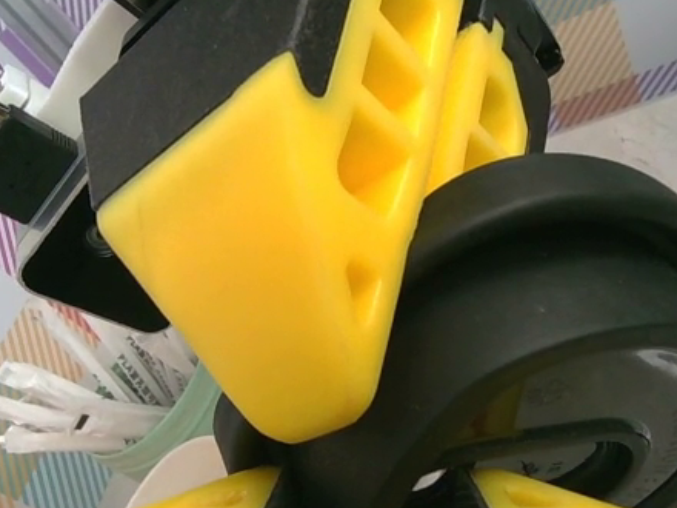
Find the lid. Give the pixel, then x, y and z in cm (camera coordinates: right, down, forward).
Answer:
[582,285], at (2.9, 0.4, 7.1)

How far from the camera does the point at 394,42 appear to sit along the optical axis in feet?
0.235

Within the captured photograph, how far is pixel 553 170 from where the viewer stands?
0.243 feet

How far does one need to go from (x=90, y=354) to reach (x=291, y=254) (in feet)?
1.329

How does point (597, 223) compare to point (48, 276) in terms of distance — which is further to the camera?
point (48, 276)

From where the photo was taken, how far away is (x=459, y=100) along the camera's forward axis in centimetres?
8.5

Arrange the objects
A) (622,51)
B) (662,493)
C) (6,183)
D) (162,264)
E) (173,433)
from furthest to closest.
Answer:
(622,51) → (173,433) → (6,183) → (662,493) → (162,264)

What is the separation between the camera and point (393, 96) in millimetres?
74

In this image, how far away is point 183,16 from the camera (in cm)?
8.4

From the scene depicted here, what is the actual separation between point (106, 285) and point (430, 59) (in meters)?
0.115

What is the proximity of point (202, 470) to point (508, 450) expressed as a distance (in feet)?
0.950

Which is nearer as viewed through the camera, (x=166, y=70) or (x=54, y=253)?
(x=166, y=70)

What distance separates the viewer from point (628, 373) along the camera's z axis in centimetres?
7.9

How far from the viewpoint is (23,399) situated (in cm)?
38.7

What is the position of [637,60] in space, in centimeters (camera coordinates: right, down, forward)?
(31.2, -20.1, 61.4)

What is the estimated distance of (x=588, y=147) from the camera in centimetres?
56.8

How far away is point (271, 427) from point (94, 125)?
48 millimetres

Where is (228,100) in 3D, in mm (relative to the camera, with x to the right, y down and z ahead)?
(-11, -15, 62)
